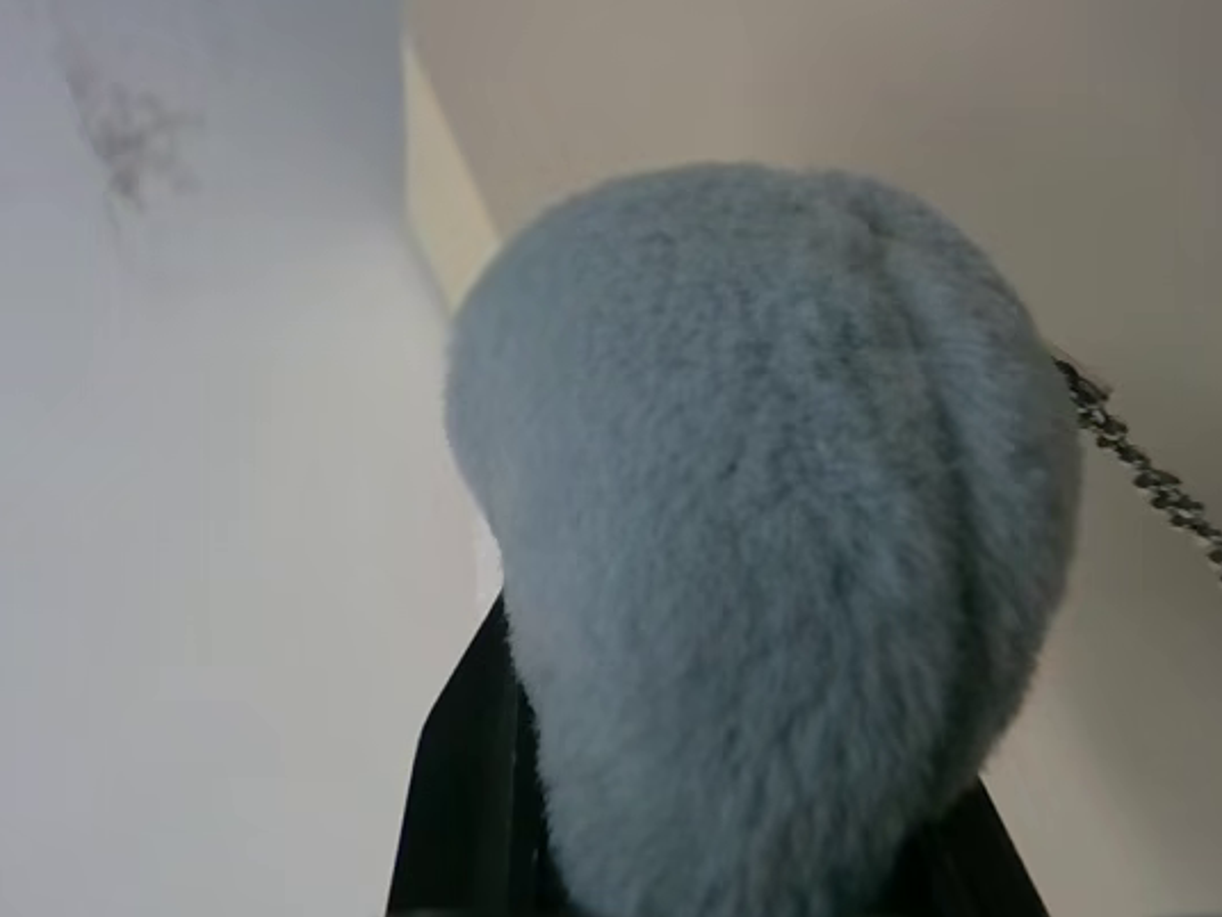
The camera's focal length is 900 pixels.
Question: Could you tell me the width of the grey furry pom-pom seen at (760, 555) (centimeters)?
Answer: 4.3 centimeters.

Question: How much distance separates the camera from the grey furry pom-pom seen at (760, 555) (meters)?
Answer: 0.057 meters.

